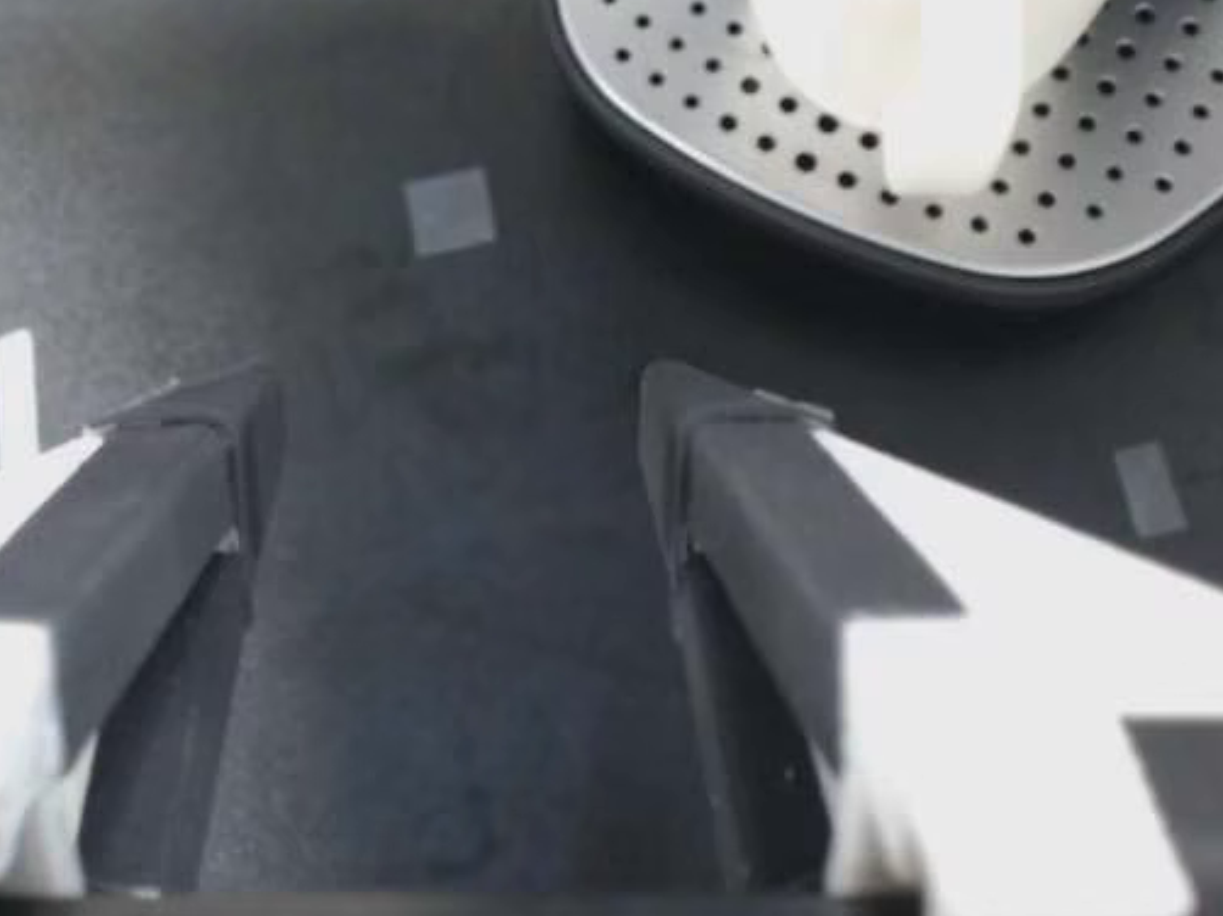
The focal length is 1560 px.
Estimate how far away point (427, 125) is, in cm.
37.3
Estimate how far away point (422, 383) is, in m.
0.356
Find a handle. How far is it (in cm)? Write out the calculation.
Pixel: (948, 130)
Opposite edges: (918, 76), (1019, 101)
Size in the image = √((1019 - 918)² + (101 - 76)²) = 104 px
Actual size ≈ 1.6 cm
Depth = focal length · actual size / size in the image = 1560 · 1.6 / 104 = 24.0 cm
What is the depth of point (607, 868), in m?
0.322
